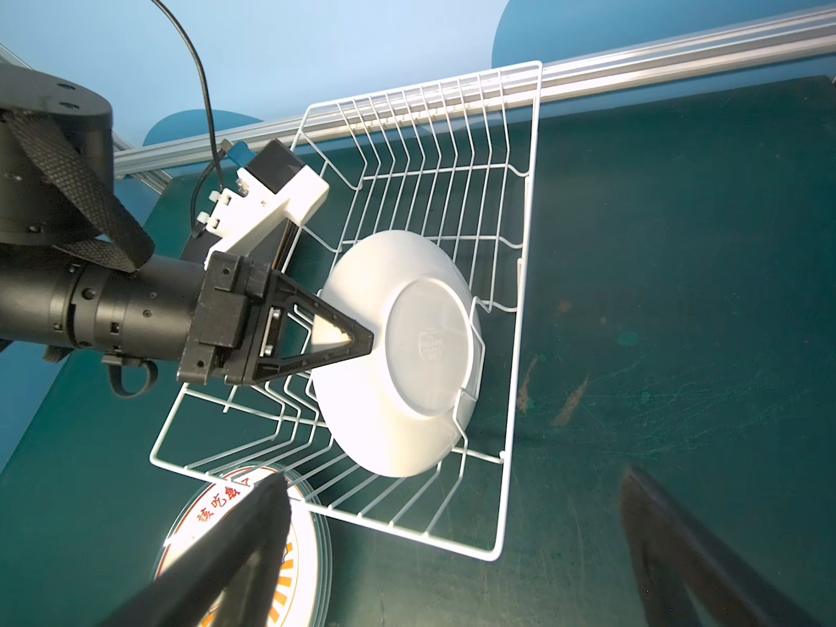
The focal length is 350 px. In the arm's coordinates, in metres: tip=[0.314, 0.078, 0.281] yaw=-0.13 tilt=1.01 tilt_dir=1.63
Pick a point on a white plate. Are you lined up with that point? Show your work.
White plate: pixel (404, 354)
Spot straight below the gripper: (532, 505)
Offset right in the picture ≈ -0.078 m
Offset up in the picture ≈ 0.097 m
Picture right, in the arm's axes = (cos(yaw), sin(yaw)) = (cos(-0.13), sin(-0.13)) = (0.992, -0.130)
Picture up, in the arm's axes = (-sin(yaw), cos(yaw)) = (0.130, 0.992)
Move = offset right × picture right + offset up × picture up = -0.078 × (0.992, -0.130) + 0.097 × (0.130, 0.992) = (-0.065, 0.106) m
Goal = tip + move = (0.314, 0.078) + (-0.065, 0.106) = (0.249, 0.184) m
Length of the move = √((-0.065)² + 0.106²) = 0.124 m
Lined up (within 0.02 m)? 0.124 ≥ 0.02, so no
